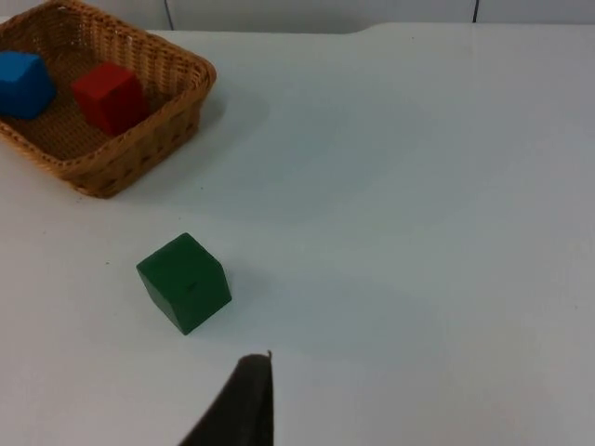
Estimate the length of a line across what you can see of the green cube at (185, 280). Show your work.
Real span ≈ 6.7 cm
Opposite edges: (161, 248), (211, 315)
Span in pixels = √((211 - 161)² + (315 - 248)²) = 84 px
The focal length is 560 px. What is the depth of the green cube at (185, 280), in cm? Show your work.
Depth = focal length × real span / span in pixels = 560 × 6.7 / 84 = 44.7 cm
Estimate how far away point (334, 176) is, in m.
0.554
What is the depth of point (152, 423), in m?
0.407
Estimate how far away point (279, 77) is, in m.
0.665
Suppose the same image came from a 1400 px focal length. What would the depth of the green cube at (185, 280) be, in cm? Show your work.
Depth = focal length × real span / span in pixels = 1400 × 6.7 / 84 = 111.7 cm
